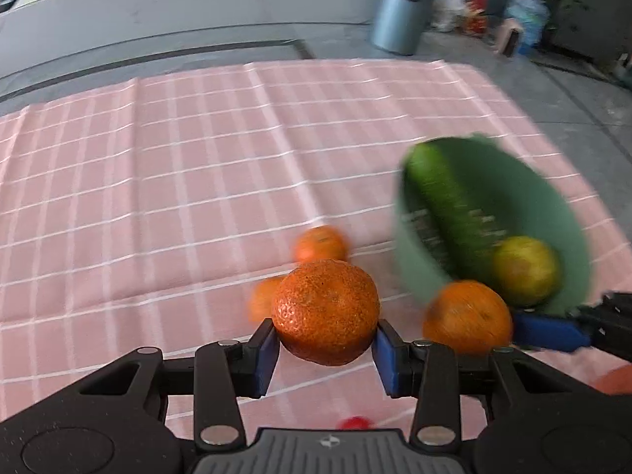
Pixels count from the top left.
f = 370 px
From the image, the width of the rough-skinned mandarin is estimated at 4.0 cm.
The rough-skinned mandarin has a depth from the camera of 12.8 cm.
